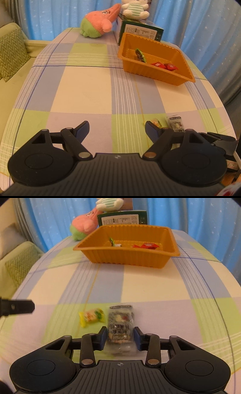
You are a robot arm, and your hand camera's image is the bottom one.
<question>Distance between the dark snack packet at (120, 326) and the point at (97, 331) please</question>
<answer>I get 6.0 cm.</answer>
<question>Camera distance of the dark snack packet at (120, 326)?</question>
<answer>Around 14.0 cm.</answer>
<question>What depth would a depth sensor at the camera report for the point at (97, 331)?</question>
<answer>18.3 cm, roughly.</answer>
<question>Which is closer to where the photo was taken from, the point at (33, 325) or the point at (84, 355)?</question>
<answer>Pretty sure it's the point at (84, 355).</answer>
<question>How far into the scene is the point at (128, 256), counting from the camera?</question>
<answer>Depth: 26.2 cm.</answer>
